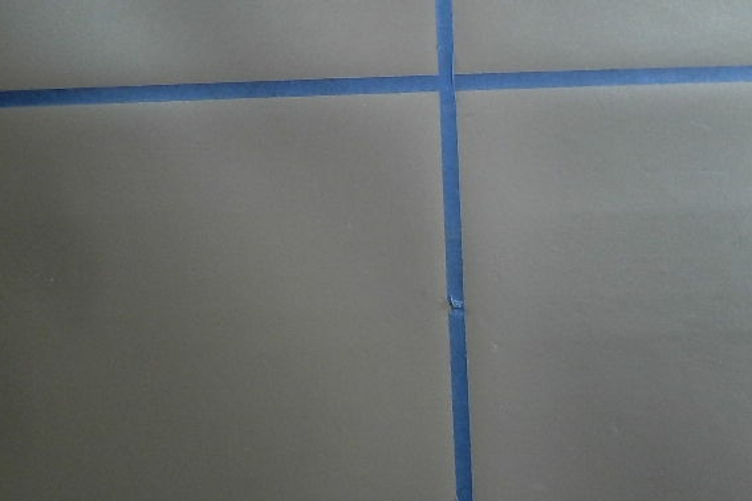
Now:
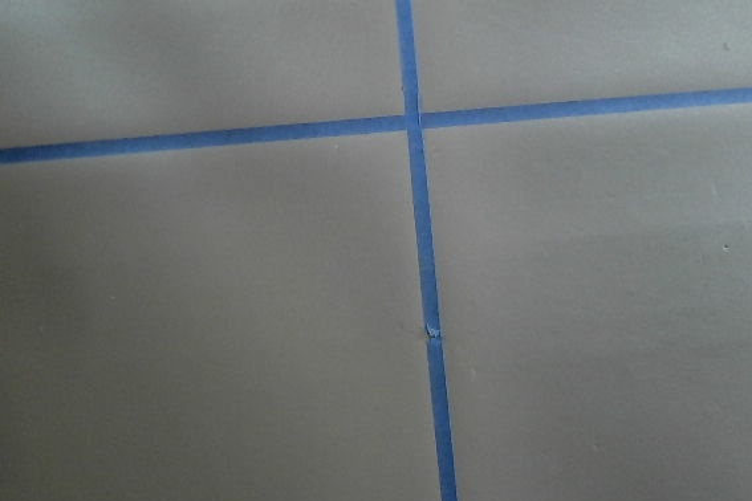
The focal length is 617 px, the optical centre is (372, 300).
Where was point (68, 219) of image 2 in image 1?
[82, 168]
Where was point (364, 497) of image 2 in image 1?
[376, 469]
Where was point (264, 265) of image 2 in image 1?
[284, 226]
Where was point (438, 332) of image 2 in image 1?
[461, 303]
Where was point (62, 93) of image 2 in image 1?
[80, 34]
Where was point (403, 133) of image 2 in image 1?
[435, 94]
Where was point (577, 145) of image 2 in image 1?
[616, 115]
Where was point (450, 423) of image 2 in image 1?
[468, 398]
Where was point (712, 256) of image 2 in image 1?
[749, 239]
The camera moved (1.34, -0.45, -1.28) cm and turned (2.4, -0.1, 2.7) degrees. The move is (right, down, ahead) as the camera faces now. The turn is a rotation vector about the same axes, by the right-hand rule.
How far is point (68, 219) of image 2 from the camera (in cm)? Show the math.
Match in image 1: (82, 168)
Lens distortion: small
Corrected for the turn = (82, 168) rotated by (-2.4, 0.1, -2.7) degrees = (80, 209)
Shift in x = 80 - 68 = 12 px
Pixels from centre = 80 - 372 = -292 px
Depth = (focal length × move right - pixels from centre × move ahead) / shift = (617 × 1.34 - (-292) × (-1.28)) / 12 = (826.78 - 373.76) / 12 = 453.02 / 12 = 37.8 cm
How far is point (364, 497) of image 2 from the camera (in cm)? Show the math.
Match in image 1: (376, 469)
Lens distortion: small
Corrected for the turn = (376, 469) rotated by (-2.4, 0.1, -2.7) degrees = (386, 497)
Shift in x = 386 - 364 = 22 px
Pixels from centre = 386 - 372 = 14 px
Depth = (focal length × move right - pixels from centre × move ahead) / shift = (617 × 1.34 - 14 × (-1.28)) / 22 = (826.78 - (-17.92)) / 22 = 844.7 / 22 = 38.4 cm
